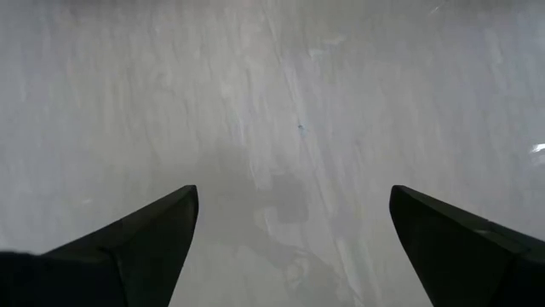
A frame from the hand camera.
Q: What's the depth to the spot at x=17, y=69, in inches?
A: 6.5 in from the camera.
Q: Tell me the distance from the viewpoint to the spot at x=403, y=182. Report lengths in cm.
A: 20.2 cm.
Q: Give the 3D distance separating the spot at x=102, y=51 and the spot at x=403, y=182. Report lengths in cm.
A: Straight line: 22.2 cm.
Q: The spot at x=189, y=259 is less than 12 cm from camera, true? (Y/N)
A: N
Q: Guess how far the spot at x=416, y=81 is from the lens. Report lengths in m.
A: It's about 0.209 m away.
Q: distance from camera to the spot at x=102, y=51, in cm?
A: Depth: 17.4 cm.
